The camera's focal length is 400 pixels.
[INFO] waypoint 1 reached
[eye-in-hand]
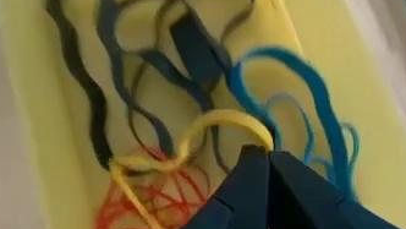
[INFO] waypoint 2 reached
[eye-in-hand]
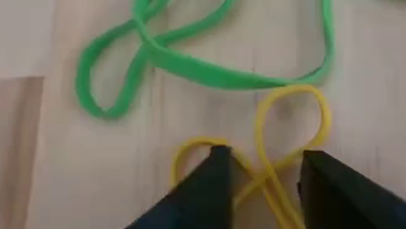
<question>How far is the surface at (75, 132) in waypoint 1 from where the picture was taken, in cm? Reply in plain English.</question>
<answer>From the lens, the surface at (75, 132) in waypoint 1 is about 26.1 centimeters away.</answer>
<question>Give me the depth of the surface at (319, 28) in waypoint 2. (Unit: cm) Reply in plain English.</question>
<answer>From where the picture was taken, the surface at (319, 28) in waypoint 2 is about 9.7 centimeters away.</answer>
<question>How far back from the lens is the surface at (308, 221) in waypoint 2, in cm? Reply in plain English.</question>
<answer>Looking through the camera, the surface at (308, 221) in waypoint 2 is about 9.3 centimeters away.</answer>
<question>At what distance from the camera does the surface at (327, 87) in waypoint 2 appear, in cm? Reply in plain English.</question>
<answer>From the look of it, the surface at (327, 87) in waypoint 2 is 9.4 centimeters from the camera.</answer>
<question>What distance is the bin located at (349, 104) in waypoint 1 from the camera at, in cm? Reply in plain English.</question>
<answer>The z-distance from the camera to the bin located at (349, 104) in waypoint 1 is 26.5 centimeters.</answer>
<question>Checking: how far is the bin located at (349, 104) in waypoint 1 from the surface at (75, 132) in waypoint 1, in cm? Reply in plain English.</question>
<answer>Straight-line distance, the bin located at (349, 104) in waypoint 1 to the surface at (75, 132) in waypoint 1: 18.2 centimeters.</answer>
